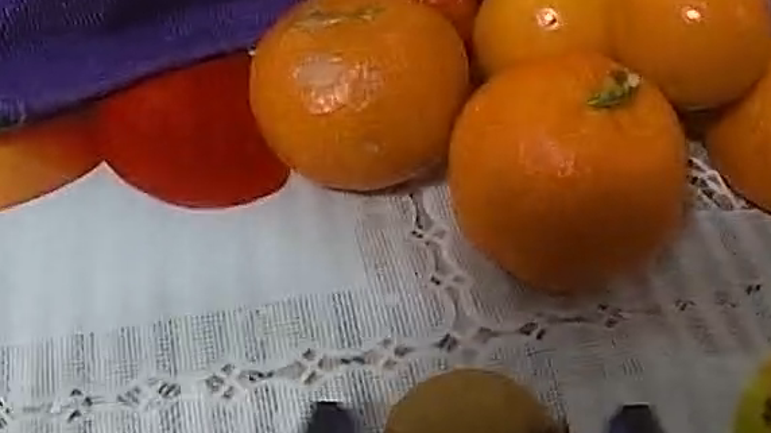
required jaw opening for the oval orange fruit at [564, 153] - 4.0 cm
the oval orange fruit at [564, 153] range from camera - 12.9 cm
